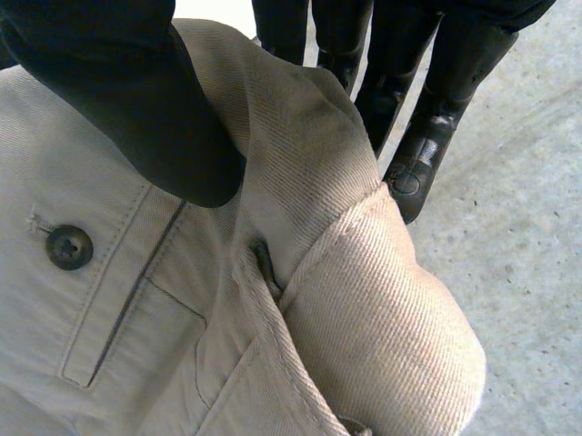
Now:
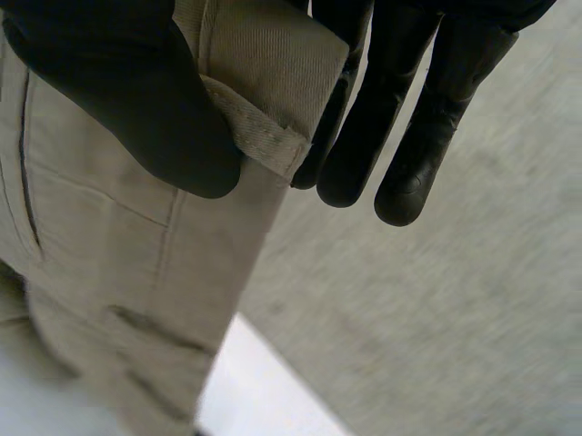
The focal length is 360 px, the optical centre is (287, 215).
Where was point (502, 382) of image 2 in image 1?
out of view
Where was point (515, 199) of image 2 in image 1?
out of view
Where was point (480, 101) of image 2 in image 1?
out of view
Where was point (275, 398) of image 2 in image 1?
out of view
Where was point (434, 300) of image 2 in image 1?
[542, 412]
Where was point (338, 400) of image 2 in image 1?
out of view
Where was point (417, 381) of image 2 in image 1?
out of view
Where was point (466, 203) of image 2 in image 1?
out of view
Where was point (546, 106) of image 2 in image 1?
out of view
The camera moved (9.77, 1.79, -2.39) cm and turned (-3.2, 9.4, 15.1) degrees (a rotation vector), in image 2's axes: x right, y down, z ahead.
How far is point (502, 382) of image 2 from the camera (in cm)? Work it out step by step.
In image 1: out of view, so can't triangulate
Estimated depth ≈ 64.0 cm
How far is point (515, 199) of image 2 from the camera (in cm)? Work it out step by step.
In image 1: out of view, so can't triangulate
Estimated depth ≈ 63.7 cm
